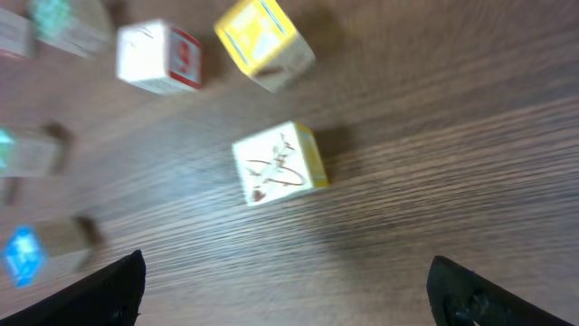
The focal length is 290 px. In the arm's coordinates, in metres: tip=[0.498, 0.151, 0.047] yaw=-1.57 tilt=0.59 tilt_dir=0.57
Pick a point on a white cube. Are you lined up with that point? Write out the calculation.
White cube: pixel (73, 21)
Spot straight below the gripper: (324, 238)
Offset right in the picture ≈ -0.154 m
Offset up in the picture ≈ 0.128 m
Picture right, in the arm's axes = (cos(yaw), sin(yaw)) = (cos(-1.57), sin(-1.57)) = (0.001, -1.000)
Picture up, in the arm's axes = (-sin(yaw), cos(yaw)) = (1.000, 0.001)
Move = offset right × picture right + offset up × picture up = -0.154 × (0.001, -1.000) + 0.128 × (1.000, 0.001) = (0.128, 0.154) m
New position = tip + move = (0.498, 0.151) + (0.128, 0.154) = (0.626, 0.305) m
Length of the move = √(0.128² + 0.154²) = 0.200 m
Lined up (within 0.02 m)? 0.200 ≥ 0.02, so no
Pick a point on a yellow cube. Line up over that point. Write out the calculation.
Yellow cube: pixel (270, 51)
Spot straight below the gripper: (324, 238)
Offset right in the picture ≈ -0.017 m
Offset up in the picture ≈ 0.086 m
Picture right, in the arm's axes = (cos(yaw), sin(yaw)) = (cos(-1.57), sin(-1.57)) = (0.001, -1.000)
Picture up, in the arm's axes = (-sin(yaw), cos(yaw)) = (1.000, 0.001)
Move = offset right × picture right + offset up × picture up = -0.017 × (0.001, -1.000) + 0.086 × (1.000, 0.001) = (0.086, 0.017) m
New position = tip + move = (0.498, 0.151) + (0.086, 0.017) = (0.584, 0.168) m
Length of the move = √(0.086² + 0.017²) = 0.088 m
Lined up before the move (within 0.02 m)? 0.088 ≥ 0.02, so no
